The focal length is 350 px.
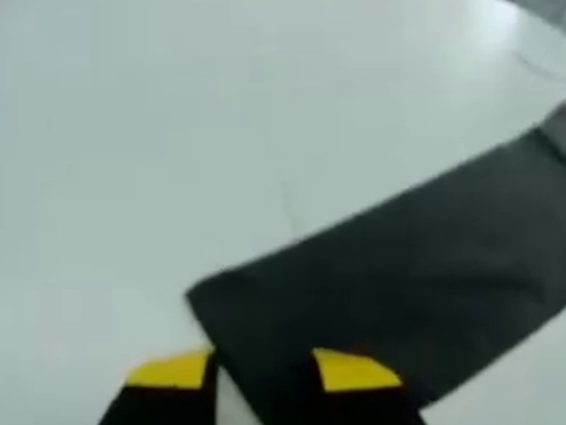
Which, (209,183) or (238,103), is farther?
(238,103)

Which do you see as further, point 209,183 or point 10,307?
point 209,183

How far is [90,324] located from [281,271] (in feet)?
0.27

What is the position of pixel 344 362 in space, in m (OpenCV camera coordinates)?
(0.017, 0.041, 0.091)

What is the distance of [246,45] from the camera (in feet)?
0.94

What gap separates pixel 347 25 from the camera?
0.35 m

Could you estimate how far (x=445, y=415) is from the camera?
0.11m

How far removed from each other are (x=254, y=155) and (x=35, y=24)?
0.37 meters

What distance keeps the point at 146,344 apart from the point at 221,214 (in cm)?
6.9

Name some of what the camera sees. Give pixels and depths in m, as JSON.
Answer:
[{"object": "white tabletop", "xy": [47, 181], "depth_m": 0.161}]

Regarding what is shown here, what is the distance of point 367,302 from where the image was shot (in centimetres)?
14.2

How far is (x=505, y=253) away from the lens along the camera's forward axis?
171 mm

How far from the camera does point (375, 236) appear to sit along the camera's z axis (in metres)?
0.17

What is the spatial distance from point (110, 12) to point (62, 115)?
0.720 feet

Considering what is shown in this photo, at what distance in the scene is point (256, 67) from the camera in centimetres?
26.0

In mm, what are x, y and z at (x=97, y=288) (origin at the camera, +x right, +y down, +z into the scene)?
(-77, 32, 130)

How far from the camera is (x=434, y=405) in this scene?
0.12 metres

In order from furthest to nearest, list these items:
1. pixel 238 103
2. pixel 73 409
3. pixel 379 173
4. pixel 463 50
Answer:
pixel 463 50
pixel 238 103
pixel 379 173
pixel 73 409
